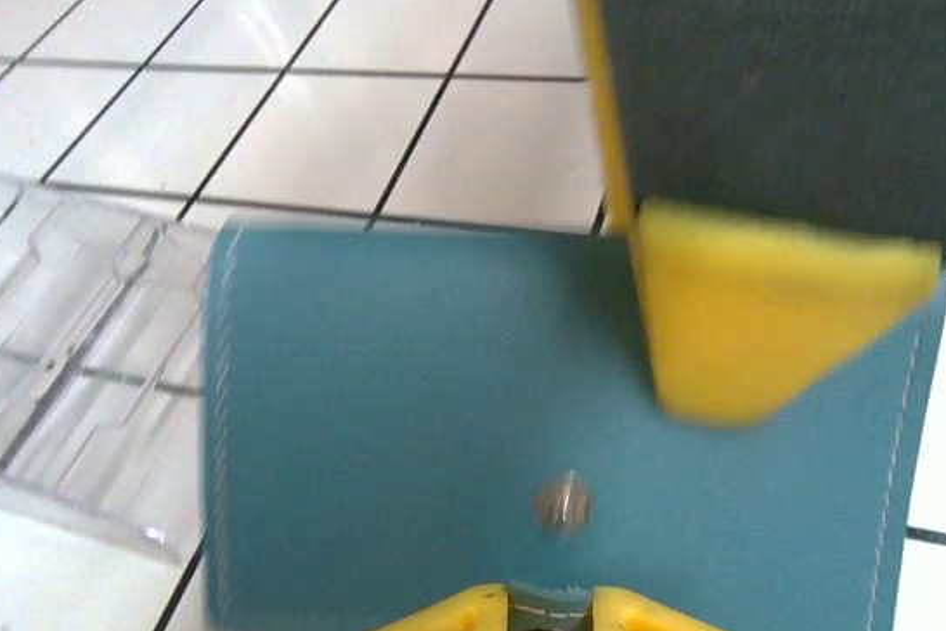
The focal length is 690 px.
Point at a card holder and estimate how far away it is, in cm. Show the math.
Location: (420, 406)
Edge pixels: (204, 437), (913, 468)
Apparent span = sqrt((913 - 204)**2 + (468 - 437)**2) = 710 px
Physical span ~ 10.7 cm
Distance = focal length * physical span / apparent span = 690 * 10.7 / 710 = 10.4 cm
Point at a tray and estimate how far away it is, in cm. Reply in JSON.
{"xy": [73, 373], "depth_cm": 28.1}
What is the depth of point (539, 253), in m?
0.100
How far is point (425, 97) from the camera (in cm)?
34.4
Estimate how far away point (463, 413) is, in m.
0.102
